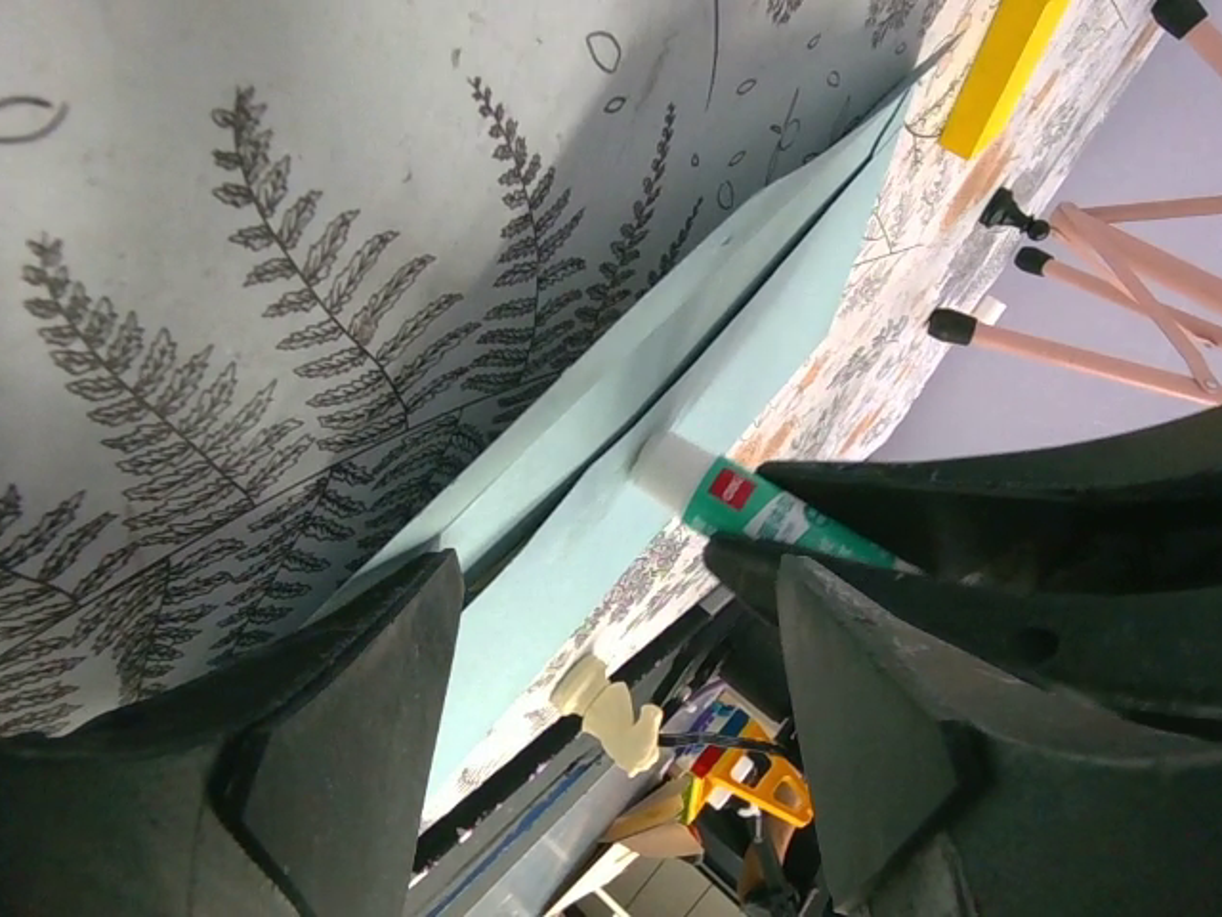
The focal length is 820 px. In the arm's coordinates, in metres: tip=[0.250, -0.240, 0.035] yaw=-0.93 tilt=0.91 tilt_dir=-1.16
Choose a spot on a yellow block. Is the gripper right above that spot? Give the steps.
Yellow block: at (976, 134)
Spot straight below the gripper: (511, 493)
Offset right in the image ~ 0.191 m
Offset up in the image ~ -0.029 m, after correcting for the viewing angle (in raw pixels, the point is above the landing spot)
Image right, in the arm's axes = (cos(yaw), sin(yaw)) = (cos(-0.93), sin(-0.93)) = (0.598, -0.802)
Image up, in the arm's axes = (-sin(yaw), cos(yaw)) = (0.802, 0.598)
Move = offset right * image right + offset up * image up = 0.191 * (0.598, -0.802) + (-0.029) * (0.802, 0.598) = (0.091, -0.171) m
Target = tip + move = (0.250, -0.240) + (0.091, -0.171) = (0.341, -0.411) m
Distance to move = sqrt(0.091**2 + (-0.171)**2) = 0.194 m
Lined up (within 0.02 m)? 0.194 >= 0.02, so no
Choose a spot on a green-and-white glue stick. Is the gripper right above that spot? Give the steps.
Green-and-white glue stick: at (724, 501)
Spot straight below the gripper: (511, 493)
Offset right in the image ~ 0.039 m
Offset up in the image ~ -0.030 m
Image right, in the arm's axes = (cos(yaw), sin(yaw)) = (cos(-0.93), sin(-0.93)) = (0.598, -0.802)
Image up, in the arm's axes = (-sin(yaw), cos(yaw)) = (0.802, 0.598)
Move = offset right * image right + offset up * image up = 0.039 * (0.598, -0.802) + (-0.030) * (0.802, 0.598) = (-0.001, -0.049) m
Target = tip + move = (0.250, -0.240) + (-0.001, -0.049) = (0.249, -0.289) m
Distance to move = sqrt((-0.001)**2 + (-0.049)**2) = 0.049 m
Lined up (within 0.02 m)? 0.049 >= 0.02, so no
